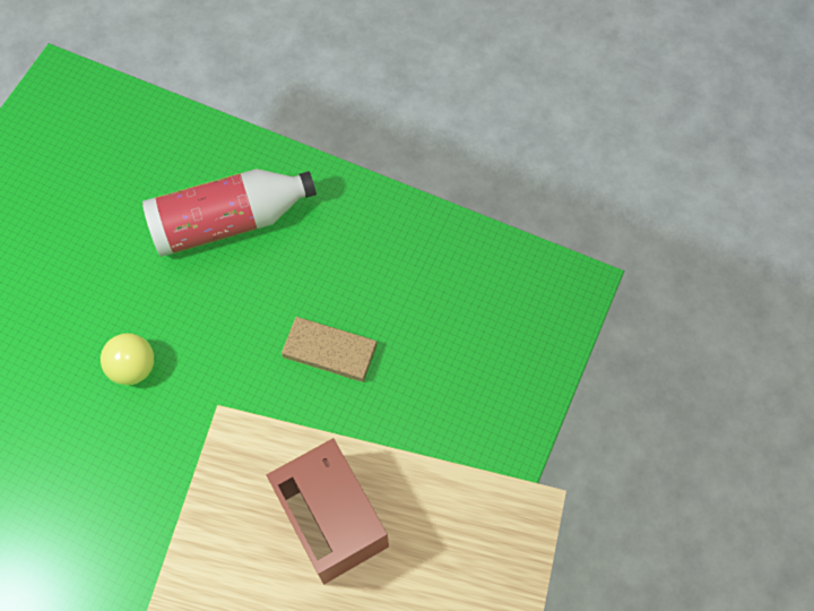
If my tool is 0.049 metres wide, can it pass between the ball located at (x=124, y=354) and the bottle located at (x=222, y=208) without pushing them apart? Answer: yes
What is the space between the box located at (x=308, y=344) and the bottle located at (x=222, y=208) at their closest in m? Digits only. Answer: 0.119
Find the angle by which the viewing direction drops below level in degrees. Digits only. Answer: 66
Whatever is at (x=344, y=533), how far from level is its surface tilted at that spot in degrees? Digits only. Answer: 0
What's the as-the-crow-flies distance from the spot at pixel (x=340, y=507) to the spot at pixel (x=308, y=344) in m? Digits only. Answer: 0.209
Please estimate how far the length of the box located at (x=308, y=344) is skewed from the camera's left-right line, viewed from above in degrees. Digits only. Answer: 18
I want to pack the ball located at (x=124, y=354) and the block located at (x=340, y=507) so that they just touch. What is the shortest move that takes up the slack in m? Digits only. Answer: 0.189
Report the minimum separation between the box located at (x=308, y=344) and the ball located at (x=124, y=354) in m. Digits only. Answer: 0.140
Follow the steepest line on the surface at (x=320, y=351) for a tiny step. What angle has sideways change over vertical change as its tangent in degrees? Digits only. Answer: 90
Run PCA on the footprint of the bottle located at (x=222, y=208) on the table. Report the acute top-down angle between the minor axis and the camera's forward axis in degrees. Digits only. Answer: 18
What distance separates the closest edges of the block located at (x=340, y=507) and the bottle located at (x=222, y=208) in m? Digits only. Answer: 0.284
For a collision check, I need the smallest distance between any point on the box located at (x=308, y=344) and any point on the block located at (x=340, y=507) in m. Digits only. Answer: 0.088
